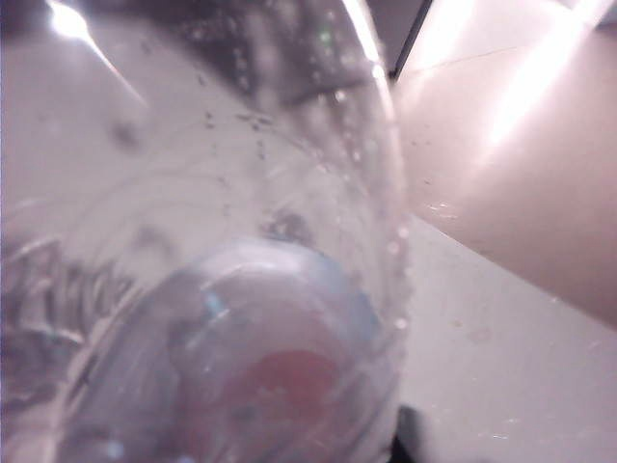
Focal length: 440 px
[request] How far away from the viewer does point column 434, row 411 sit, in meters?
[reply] I'd say 0.256 meters.
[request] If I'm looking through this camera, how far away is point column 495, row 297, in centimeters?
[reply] The camera is 33.1 centimeters from point column 495, row 297.
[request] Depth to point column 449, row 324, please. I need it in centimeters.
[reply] 30.2 centimeters, roughly.
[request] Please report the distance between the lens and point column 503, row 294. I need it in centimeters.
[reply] Roughly 33.6 centimeters from the viewpoint.
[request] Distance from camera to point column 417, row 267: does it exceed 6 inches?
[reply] Yes
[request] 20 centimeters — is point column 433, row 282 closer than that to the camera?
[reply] No
